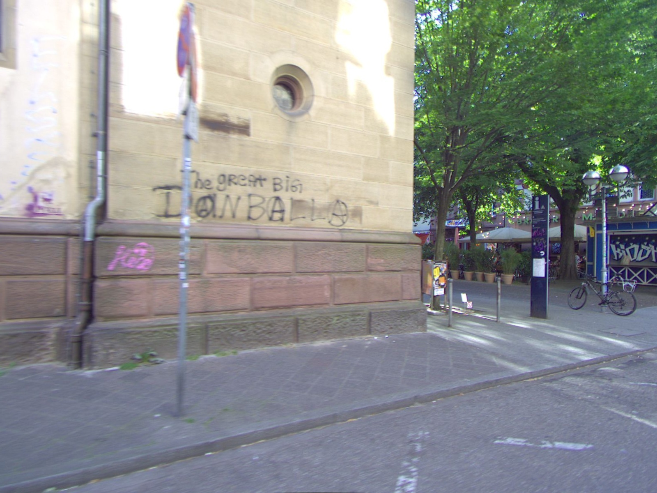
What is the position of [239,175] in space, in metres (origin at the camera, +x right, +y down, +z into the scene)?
(-1.29, -0.99, 5.84)

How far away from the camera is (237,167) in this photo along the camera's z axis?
582 centimetres

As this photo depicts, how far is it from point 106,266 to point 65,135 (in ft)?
5.85

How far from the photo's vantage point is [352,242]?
22.0ft

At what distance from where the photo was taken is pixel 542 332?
7.53m

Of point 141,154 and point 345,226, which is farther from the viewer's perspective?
point 345,226

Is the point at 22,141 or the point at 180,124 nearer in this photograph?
the point at 180,124

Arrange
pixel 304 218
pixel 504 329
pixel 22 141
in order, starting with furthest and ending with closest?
pixel 504 329 → pixel 304 218 → pixel 22 141

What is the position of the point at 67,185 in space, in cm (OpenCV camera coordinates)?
(-337, -75, 517)

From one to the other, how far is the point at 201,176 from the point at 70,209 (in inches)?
66.5

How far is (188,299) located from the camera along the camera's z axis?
5.30m

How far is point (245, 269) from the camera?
5714 mm

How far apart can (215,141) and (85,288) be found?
2.47 m

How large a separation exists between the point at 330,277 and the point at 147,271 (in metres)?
2.75

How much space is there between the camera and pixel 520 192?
3026 centimetres

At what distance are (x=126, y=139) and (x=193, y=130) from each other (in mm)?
1838

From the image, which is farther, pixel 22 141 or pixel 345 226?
pixel 345 226

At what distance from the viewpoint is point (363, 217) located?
22.8 ft

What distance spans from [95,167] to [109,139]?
0.43 metres

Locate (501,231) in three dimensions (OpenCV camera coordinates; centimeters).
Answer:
(1351, -109, 3182)

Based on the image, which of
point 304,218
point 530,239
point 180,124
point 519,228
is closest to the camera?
point 180,124

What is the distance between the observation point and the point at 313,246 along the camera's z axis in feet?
20.7

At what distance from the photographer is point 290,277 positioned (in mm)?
6090
